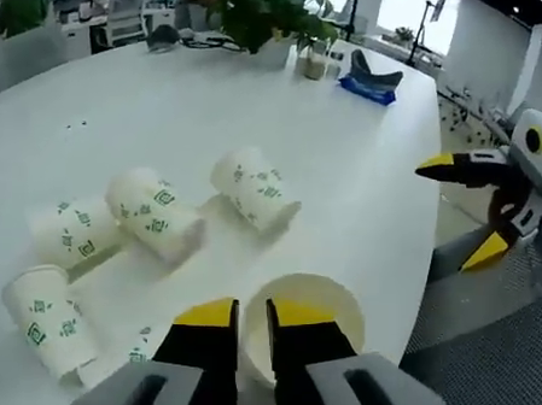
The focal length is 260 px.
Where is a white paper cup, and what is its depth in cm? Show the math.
Position in the image: (250, 182)
Edge pixels: (236, 209), (277, 170)
Apparent size = √((277 - 236)² + (209 - 170)²) = 57 px
Actual size ≈ 5.8 cm
Distance = focal length · actual size / apparent size = 260 · 5.8 / 57 = 26.5 cm
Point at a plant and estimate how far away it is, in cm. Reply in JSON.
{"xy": [258, 10], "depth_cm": 54.7}
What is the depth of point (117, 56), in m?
0.762
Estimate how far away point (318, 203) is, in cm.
31.9
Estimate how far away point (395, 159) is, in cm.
42.5
